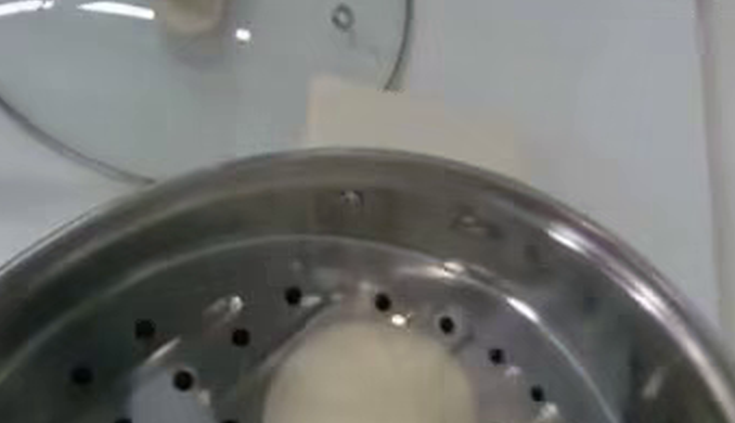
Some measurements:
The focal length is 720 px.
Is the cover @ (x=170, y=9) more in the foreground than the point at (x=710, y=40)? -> yes
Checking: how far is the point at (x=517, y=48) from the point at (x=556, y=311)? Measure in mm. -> About 288 millimetres, straight-line.
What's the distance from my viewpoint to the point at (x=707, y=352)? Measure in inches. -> Approximately 10.0 inches.
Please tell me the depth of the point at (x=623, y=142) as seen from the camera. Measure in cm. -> It's roughly 51.6 centimetres from the lens.
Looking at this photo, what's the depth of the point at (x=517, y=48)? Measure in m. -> I'd estimate 0.513 metres.
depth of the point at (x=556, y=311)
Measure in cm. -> About 27.0 centimetres.
